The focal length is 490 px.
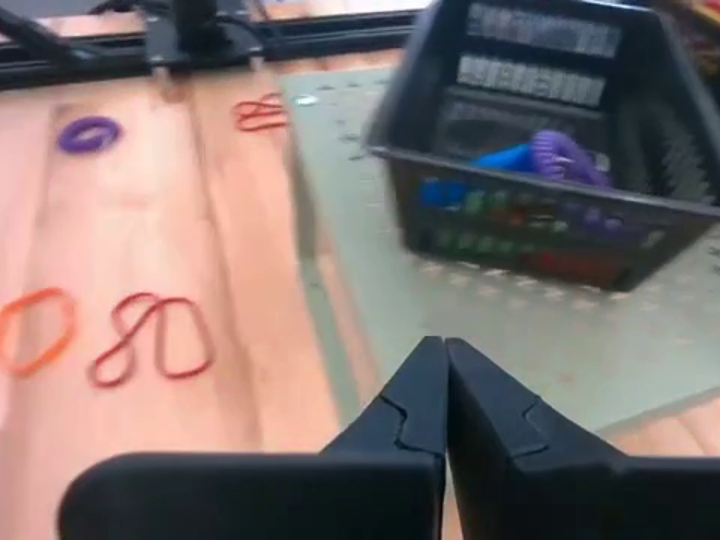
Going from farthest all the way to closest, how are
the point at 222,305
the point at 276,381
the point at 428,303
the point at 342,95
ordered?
the point at 222,305, the point at 276,381, the point at 342,95, the point at 428,303

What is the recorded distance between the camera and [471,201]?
0.496 feet

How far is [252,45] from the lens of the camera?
1.909ft

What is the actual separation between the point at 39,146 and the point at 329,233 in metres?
0.422

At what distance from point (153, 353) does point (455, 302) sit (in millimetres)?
241

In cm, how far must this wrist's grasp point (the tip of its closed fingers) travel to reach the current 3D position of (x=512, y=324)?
6.2

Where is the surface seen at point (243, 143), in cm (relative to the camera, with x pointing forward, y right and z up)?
(49.4, -11.4, 12.6)

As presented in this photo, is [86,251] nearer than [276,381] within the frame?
No

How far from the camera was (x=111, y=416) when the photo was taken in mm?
304

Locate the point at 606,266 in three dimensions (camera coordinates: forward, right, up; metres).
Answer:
(0.162, 0.086, 0.001)

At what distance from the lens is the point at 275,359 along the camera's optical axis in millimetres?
329

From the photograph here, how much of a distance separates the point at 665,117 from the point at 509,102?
0.283 ft

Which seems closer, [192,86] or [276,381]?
[276,381]

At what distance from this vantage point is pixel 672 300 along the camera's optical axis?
0.171m

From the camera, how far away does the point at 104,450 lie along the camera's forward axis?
290mm

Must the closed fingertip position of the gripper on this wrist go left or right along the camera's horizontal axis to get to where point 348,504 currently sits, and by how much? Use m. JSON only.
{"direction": "left", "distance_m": 0.021}

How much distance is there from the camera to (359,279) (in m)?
0.174

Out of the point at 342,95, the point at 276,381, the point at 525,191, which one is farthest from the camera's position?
the point at 276,381

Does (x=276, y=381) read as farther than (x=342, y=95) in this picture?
Yes

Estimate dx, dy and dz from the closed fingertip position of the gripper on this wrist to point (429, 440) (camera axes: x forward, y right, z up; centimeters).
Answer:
(-4.6, -1.1, -0.3)

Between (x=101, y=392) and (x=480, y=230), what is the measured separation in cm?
26.8

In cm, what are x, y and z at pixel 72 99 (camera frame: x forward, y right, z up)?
(54.1, -30.3, 18.0)

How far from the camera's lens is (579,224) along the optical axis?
0.147 m

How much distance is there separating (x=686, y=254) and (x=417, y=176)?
12.4 cm

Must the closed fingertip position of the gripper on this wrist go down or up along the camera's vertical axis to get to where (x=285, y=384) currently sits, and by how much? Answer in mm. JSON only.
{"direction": "down", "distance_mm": 55}

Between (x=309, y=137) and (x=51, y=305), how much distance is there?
0.808 ft

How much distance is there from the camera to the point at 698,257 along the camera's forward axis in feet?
0.610
